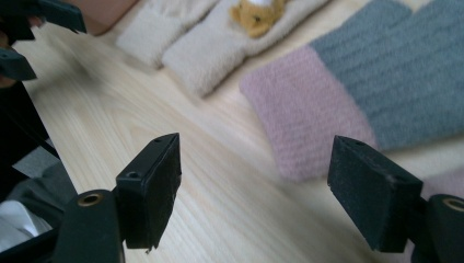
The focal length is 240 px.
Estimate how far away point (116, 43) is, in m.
0.26
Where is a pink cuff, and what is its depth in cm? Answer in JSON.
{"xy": [298, 117], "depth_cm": 13.2}
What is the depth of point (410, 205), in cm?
6.4
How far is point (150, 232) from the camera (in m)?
0.07
